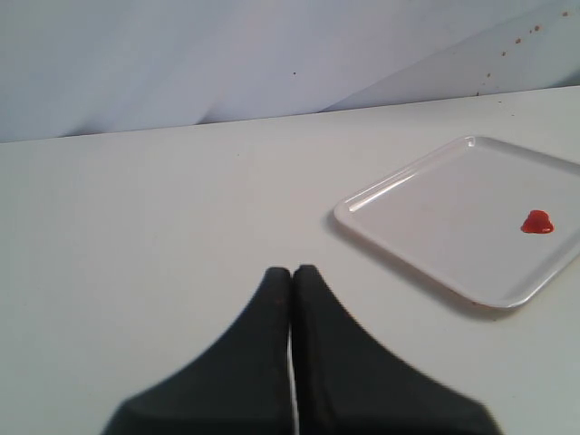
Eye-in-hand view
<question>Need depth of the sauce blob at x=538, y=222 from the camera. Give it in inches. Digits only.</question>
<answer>16.0</answer>
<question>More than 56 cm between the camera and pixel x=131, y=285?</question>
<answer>Nope</answer>
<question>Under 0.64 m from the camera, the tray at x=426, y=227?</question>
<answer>Yep</answer>
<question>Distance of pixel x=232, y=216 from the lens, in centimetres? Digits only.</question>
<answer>46.4</answer>
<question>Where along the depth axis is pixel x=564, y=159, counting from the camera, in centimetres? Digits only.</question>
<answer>48.2</answer>
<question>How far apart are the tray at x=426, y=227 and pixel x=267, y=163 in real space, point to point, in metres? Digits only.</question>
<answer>0.220</answer>
